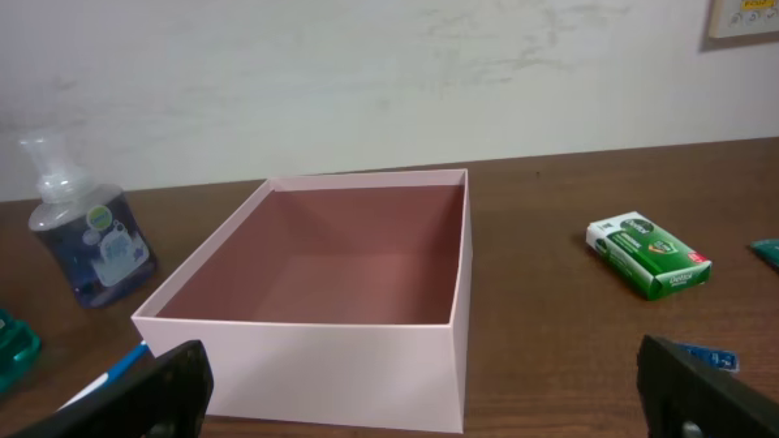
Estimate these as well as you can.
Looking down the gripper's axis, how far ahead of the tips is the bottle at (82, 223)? 277 millimeters more.
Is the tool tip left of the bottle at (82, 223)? nope
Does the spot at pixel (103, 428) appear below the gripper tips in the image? Yep.
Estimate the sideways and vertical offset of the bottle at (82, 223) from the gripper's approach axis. It's 312 millimeters to the left and 105 millimeters down.
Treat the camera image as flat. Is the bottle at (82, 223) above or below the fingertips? In the camera image, the bottle at (82, 223) is above the fingertips.
